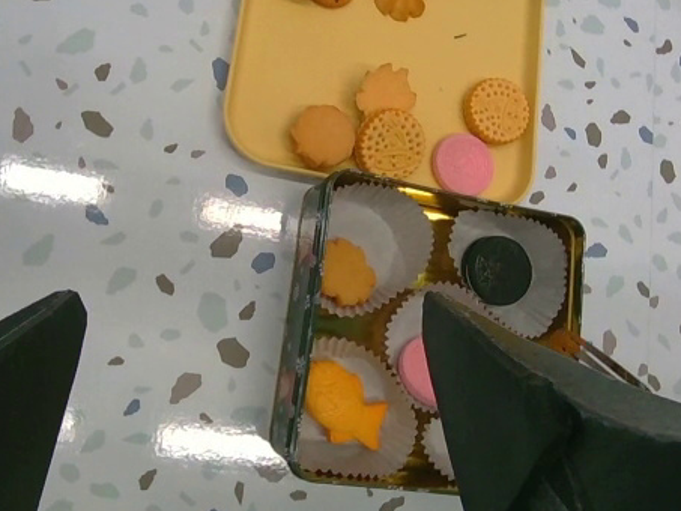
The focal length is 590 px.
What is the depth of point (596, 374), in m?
0.091
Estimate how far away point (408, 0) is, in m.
0.406
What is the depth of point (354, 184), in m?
0.352
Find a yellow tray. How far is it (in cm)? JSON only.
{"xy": [301, 54], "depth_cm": 39.0}
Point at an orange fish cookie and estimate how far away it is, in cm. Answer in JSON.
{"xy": [338, 408], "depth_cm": 33.9}
